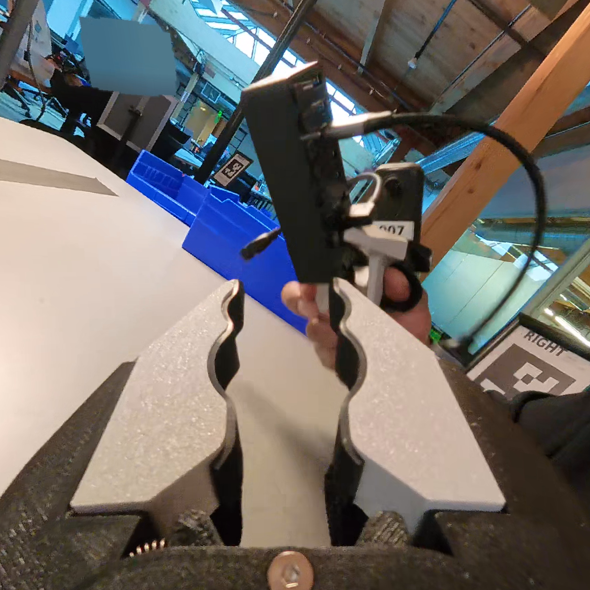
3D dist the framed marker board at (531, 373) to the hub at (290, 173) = 0.754 meters
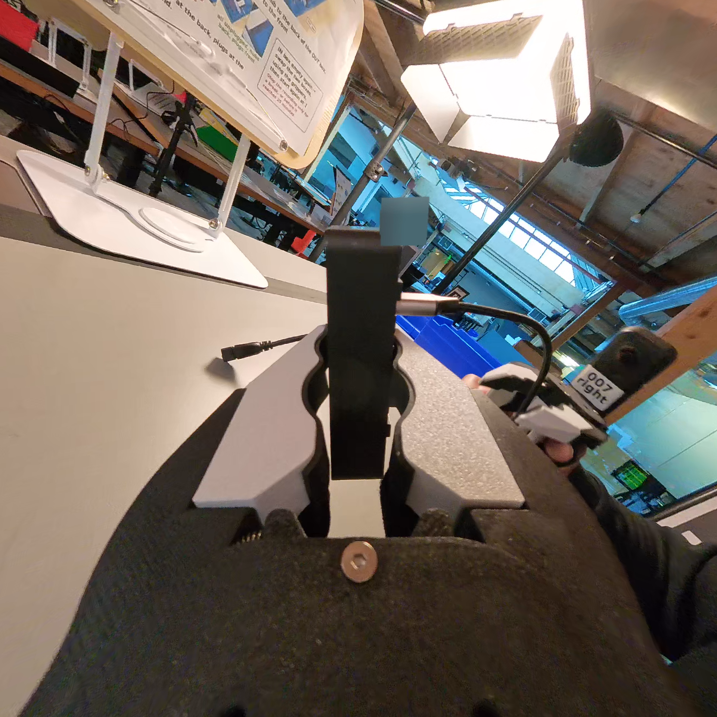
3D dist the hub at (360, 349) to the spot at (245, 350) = 0.181 meters
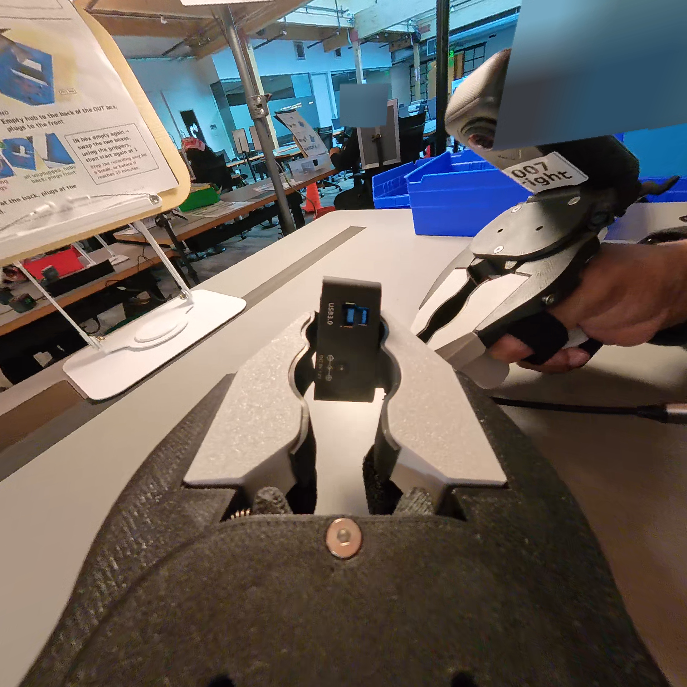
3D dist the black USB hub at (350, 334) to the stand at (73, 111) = 0.480 meters
